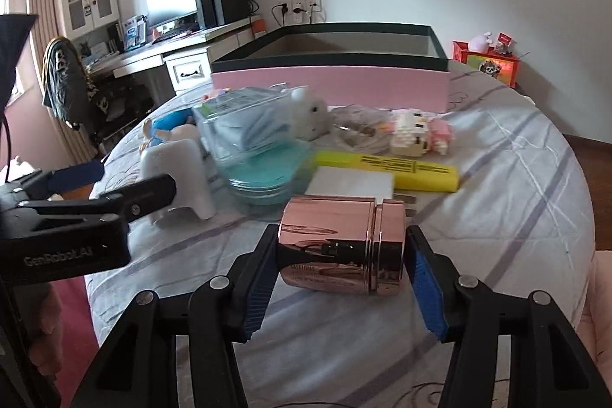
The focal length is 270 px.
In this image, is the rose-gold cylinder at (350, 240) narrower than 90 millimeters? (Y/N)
Y

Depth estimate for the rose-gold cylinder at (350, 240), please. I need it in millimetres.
approx. 101 millimeters

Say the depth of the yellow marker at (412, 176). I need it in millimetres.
approx. 170 millimeters

